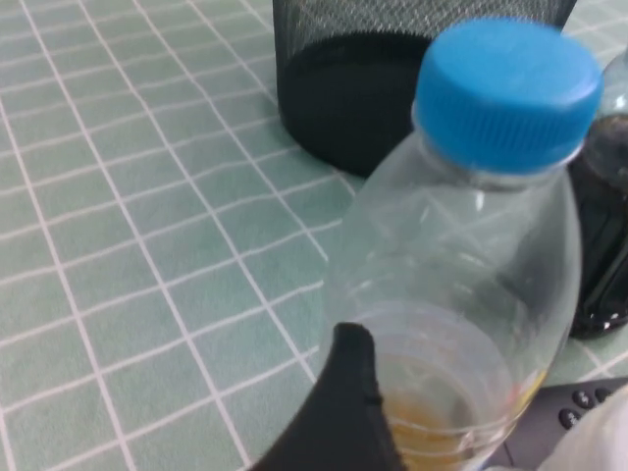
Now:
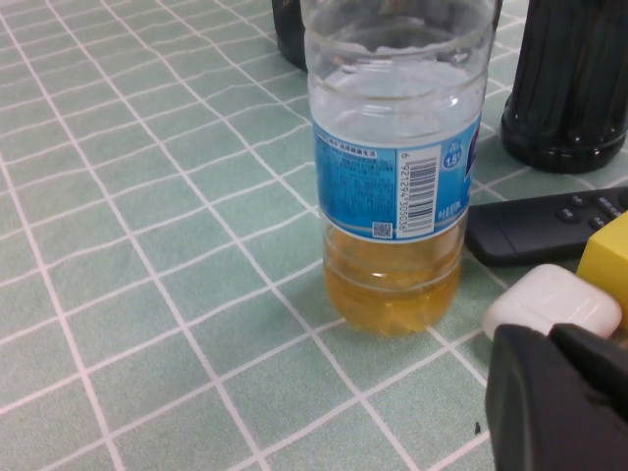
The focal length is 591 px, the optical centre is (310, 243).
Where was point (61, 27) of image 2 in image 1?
[38, 46]
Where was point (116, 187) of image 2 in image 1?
[86, 301]
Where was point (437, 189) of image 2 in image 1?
out of view
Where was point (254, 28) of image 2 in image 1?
[253, 78]
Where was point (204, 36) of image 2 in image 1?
[196, 83]
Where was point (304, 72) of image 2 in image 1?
[303, 151]
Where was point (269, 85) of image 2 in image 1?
[265, 165]
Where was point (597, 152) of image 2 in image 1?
[608, 326]
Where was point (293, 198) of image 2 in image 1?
[281, 338]
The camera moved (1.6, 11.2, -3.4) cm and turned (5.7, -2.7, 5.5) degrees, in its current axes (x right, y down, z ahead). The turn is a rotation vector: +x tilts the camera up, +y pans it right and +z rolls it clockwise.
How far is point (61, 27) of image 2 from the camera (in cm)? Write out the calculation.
Same point in image 1: (38, 46)
Lens distortion: small
With the camera's turn undone = (38, 46) rotated by (-5.7, 2.7, -5.5) degrees = (63, 137)
Disparity in y = 137 - 27 = 110 px
Pixels from centre = 137 - 243 = -106 px
Depth = (focal length · move down - pixels from centre · move ahead) / disparity = (591 · 11.2 - (-106) · (-3.4)) / 110 = (6619.2 - 360.4) / 110 = 6258.8 / 110 = 56.9 cm
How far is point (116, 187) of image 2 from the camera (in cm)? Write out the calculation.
Same point in image 1: (86, 301)
Lens distortion: small
With the camera's turn undone = (86, 301) rotated by (-5.7, 2.7, -5.5) degrees = (123, 380)
Disparity in y = 380 - 187 = 193 px
Pixels from centre = 380 - 243 = 137 px
Depth = (focal length · move down - pixels from centre · move ahead) / disparity = (591 · 11.2 - 137 · (-3.4)) / 193 = (6619.2 - (-465.8)) / 193 = 7085 / 193 = 36.7 cm
